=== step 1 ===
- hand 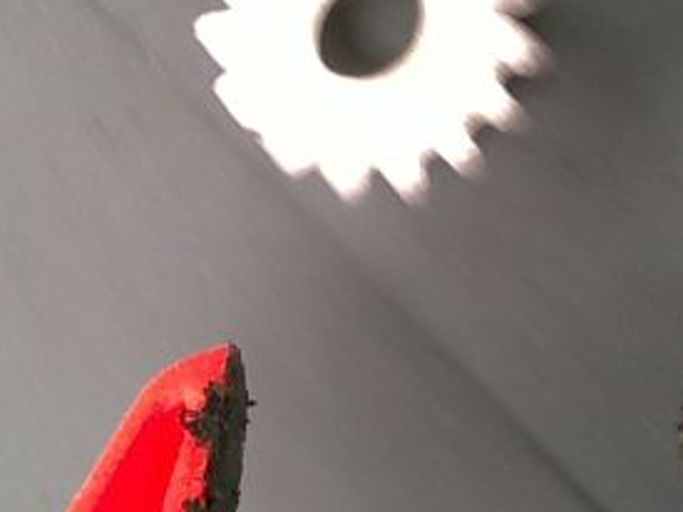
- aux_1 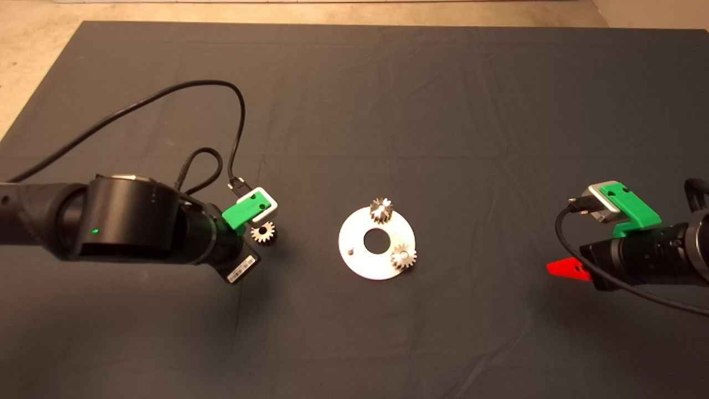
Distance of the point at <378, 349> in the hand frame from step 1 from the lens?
I'd estimate 5.8 inches.
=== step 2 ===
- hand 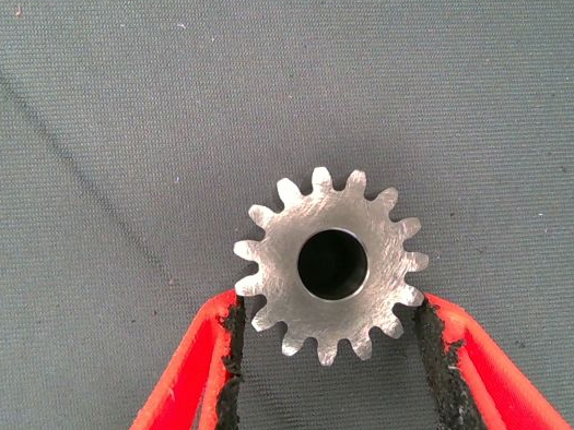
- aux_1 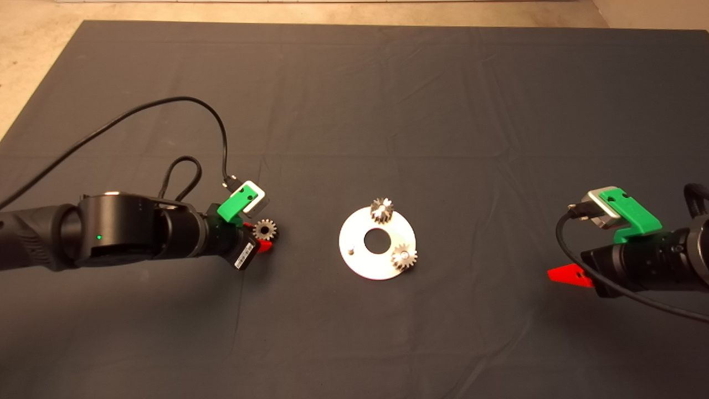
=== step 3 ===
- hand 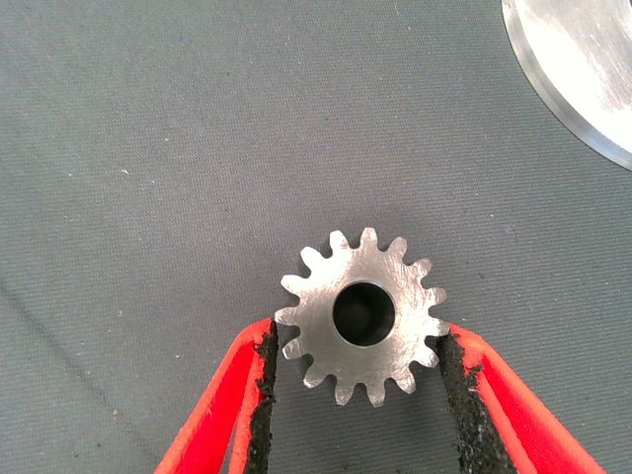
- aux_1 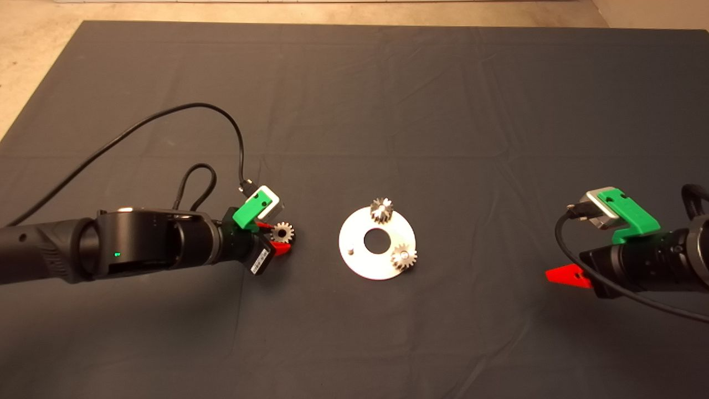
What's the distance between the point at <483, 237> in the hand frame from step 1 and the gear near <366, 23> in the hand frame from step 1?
Approximately 1.4 inches.
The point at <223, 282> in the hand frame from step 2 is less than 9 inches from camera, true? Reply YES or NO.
YES
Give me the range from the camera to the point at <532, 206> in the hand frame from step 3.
I'd estimate 4.9 inches.
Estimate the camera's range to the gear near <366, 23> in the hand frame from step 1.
It's roughly 5.1 inches from the lens.
